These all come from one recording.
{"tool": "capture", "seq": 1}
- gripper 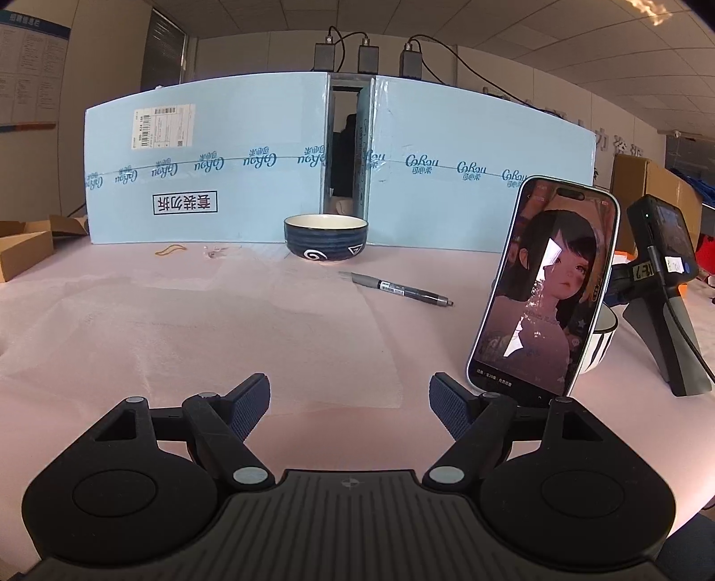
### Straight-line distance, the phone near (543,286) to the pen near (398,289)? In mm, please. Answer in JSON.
{"answer_mm": 180}

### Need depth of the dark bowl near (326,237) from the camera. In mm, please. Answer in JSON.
{"answer_mm": 401}

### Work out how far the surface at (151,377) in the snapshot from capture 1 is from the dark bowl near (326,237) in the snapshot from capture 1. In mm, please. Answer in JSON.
{"answer_mm": 265}

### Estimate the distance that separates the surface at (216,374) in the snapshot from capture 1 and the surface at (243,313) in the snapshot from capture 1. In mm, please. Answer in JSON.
{"answer_mm": 94}

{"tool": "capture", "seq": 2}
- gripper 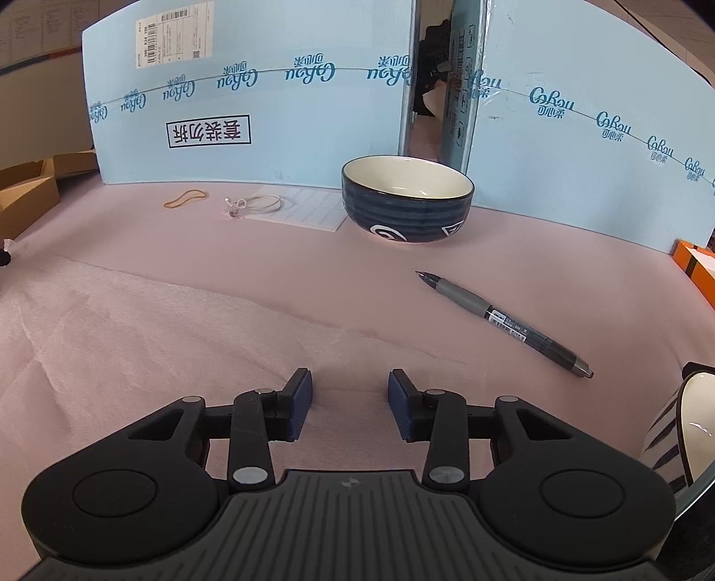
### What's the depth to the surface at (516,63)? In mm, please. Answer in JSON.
{"answer_mm": 237}

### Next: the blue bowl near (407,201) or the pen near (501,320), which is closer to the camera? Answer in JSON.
{"answer": "pen"}

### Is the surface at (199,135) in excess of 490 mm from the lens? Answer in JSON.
{"answer": false}

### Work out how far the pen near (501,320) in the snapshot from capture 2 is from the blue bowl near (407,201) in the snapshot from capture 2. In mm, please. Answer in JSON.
{"answer_mm": 104}

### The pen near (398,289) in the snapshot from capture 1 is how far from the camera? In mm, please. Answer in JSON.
{"answer_mm": 350}

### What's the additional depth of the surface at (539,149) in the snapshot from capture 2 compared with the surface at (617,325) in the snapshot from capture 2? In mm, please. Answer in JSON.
{"answer_mm": 88}

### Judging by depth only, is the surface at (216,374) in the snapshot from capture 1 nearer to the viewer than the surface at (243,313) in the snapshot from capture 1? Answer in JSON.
{"answer": true}

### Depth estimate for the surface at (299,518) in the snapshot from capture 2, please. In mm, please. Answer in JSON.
{"answer_mm": 46}

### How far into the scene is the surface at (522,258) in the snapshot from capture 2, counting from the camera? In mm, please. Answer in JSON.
{"answer_mm": 269}

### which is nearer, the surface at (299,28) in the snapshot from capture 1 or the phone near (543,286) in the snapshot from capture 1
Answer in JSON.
{"answer": "phone near (543,286) in the snapshot from capture 1"}

